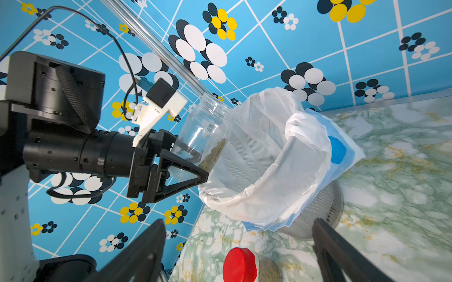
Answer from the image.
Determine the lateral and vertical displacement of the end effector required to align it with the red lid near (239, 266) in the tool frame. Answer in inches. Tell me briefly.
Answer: It's 0.3in to the right and 10.1in down.
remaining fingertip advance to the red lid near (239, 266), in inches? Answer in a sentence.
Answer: Along where the gripper points, the separation between its tips and the red lid near (239, 266) is 4.2in.
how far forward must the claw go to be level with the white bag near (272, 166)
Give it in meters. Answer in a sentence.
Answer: The along-axis distance from the fingertips to the white bag near (272, 166) works out to 0.107m.
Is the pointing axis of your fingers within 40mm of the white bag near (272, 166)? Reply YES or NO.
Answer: NO
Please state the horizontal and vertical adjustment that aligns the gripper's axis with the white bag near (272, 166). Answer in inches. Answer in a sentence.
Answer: It's 1.9in to the right and 1.4in down in the gripper's frame.
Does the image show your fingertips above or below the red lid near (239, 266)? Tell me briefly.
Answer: The fingertips appear above the red lid near (239, 266) in the image.
